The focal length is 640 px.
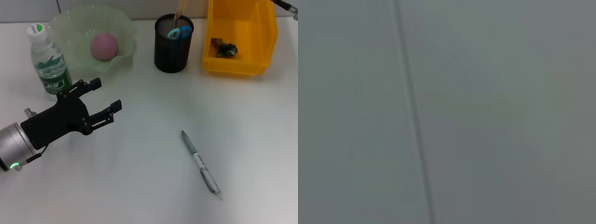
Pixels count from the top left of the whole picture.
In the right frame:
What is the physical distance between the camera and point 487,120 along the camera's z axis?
0.456m

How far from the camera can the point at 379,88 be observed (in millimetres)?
555

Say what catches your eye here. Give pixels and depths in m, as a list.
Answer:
- grey panelled wall (507,88): 0.437 m

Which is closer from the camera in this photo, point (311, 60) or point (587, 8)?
point (587, 8)

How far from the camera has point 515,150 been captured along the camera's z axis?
439 mm

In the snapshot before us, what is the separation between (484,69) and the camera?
45.2 cm

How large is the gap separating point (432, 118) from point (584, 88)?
0.494 ft

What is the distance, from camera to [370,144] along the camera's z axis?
0.577 m

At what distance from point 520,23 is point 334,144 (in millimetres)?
276

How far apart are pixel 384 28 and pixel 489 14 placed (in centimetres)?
12.9

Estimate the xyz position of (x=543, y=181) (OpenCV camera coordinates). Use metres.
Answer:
(0.063, 0.045, 0.423)

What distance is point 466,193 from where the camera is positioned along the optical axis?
0.484 metres

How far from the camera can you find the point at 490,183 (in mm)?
462

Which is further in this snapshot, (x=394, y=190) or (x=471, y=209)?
(x=394, y=190)

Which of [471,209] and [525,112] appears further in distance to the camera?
[471,209]

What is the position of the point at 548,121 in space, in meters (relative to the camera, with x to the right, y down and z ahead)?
(0.065, 0.006, 0.413)

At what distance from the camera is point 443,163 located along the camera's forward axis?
1.642 feet

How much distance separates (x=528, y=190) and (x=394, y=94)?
0.158 metres
